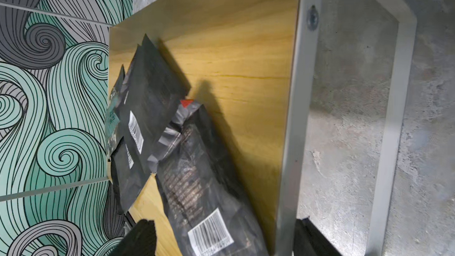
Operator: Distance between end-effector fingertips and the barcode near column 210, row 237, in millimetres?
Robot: Around 15mm
